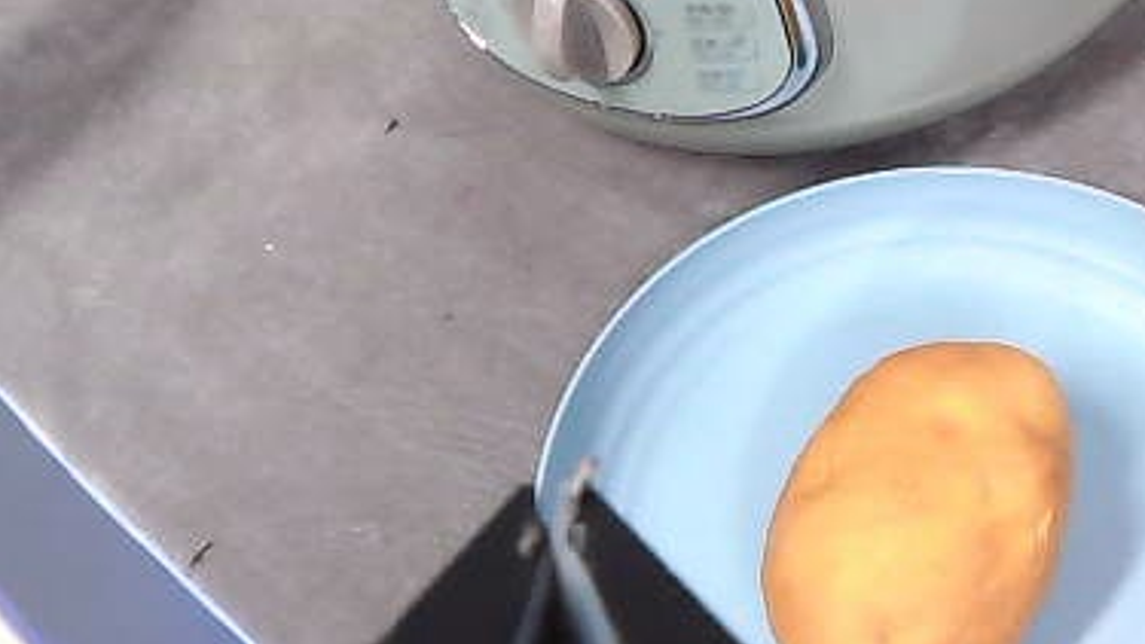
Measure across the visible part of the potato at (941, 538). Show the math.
Actual size ≈ 6.0 cm
Endpoints: (795, 466), (1046, 591)
Size in the image = √((1046 − 795)² + (591 − 466)²) = 280 px
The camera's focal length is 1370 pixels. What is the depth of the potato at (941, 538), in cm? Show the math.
Distance = focal length × actual size / size in the image = 1370 × 6.0 / 280 = 29.4 cm
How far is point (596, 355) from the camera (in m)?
0.380
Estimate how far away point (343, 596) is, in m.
0.388
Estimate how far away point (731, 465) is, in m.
0.373
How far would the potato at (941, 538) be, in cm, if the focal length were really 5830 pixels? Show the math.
Distance = focal length × actual size / size in the image = 5830 × 6.0 / 280 = 124.9 cm
